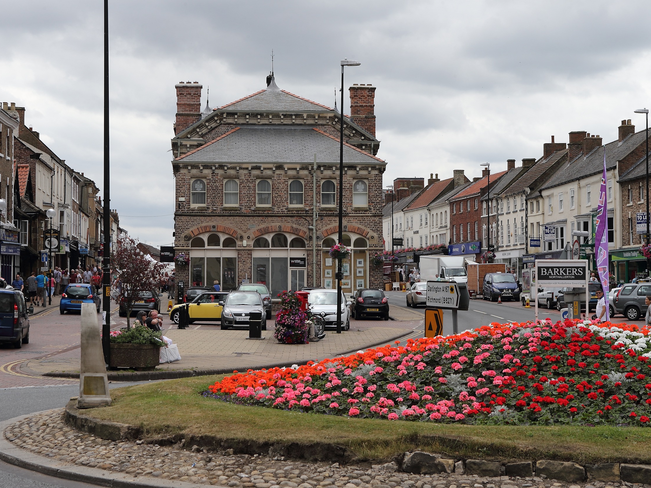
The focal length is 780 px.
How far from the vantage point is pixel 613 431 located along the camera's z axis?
26.1 ft

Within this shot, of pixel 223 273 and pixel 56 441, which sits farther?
pixel 223 273

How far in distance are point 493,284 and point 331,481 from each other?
49842 mm

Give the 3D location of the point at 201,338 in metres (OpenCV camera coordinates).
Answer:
(-4.14, 3.17, 26.20)

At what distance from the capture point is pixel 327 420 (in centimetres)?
878

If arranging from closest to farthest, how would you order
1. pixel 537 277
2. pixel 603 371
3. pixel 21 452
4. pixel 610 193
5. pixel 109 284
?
pixel 21 452, pixel 603 371, pixel 109 284, pixel 537 277, pixel 610 193

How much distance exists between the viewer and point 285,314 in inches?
986

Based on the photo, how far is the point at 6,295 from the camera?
22332 millimetres

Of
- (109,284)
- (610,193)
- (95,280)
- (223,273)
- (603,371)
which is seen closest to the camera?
(603,371)

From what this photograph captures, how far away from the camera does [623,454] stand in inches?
279

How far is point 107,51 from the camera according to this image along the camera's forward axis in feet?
59.7

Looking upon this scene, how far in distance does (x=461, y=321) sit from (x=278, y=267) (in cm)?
1816

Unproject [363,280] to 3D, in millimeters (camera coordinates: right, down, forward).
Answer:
(2432, 2303, 49813)

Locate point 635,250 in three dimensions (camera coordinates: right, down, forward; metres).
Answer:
(22.58, 0.47, 57.46)

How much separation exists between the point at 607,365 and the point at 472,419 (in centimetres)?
262

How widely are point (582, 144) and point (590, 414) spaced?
68728 mm

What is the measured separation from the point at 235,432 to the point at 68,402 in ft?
11.8

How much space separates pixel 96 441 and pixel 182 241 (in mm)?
40618

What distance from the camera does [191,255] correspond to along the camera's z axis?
48998 mm

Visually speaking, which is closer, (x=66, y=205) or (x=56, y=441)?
(x=56, y=441)

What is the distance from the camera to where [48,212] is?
42015 millimetres

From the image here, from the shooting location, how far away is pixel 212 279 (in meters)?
49.2

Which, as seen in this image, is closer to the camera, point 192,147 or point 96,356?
point 96,356
